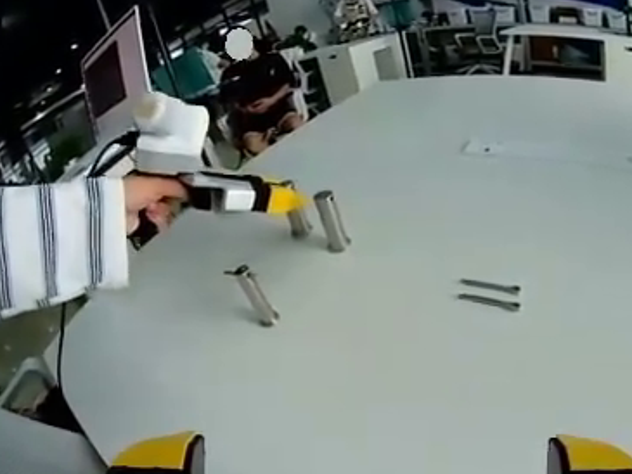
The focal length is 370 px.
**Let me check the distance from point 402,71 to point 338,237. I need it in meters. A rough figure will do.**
About 3.98 meters.

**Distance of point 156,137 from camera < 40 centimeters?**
yes

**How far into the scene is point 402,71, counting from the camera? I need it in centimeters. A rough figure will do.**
Roughly 377 centimeters.

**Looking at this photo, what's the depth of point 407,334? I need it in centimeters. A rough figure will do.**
Somewhere near 27 centimeters.

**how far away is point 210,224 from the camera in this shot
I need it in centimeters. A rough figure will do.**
Close to 56 centimeters.

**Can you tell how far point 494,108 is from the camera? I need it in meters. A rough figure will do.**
Somewhere near 0.65 meters.

